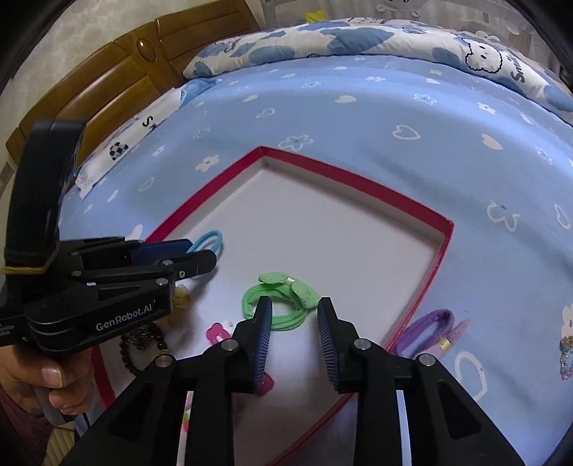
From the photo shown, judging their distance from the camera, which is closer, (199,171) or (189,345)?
(189,345)

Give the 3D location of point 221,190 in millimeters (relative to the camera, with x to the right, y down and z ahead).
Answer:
(-75, -60, 224)

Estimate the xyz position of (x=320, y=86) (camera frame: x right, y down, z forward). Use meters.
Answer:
(0.062, -0.335, 0.373)

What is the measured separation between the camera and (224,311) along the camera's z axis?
15.6 centimetres

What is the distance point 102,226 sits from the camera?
30.3 centimetres

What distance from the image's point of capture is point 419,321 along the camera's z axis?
11.6 cm

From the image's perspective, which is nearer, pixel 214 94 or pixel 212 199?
pixel 212 199

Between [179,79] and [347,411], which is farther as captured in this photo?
[179,79]

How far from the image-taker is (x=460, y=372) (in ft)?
0.297

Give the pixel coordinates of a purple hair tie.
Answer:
(429, 329)

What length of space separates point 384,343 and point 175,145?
0.507 metres

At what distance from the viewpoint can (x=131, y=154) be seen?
519 millimetres

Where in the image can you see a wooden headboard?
[107, 82]

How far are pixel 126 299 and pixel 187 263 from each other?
2.47 inches

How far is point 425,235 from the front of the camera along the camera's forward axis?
0.145 meters

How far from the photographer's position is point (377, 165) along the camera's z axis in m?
0.203

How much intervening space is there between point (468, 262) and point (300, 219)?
0.146m

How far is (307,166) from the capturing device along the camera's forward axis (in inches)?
7.94

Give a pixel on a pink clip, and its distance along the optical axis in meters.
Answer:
[216,331], 0.137 meters

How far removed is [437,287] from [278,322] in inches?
4.41

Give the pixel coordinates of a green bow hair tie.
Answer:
[282,305]
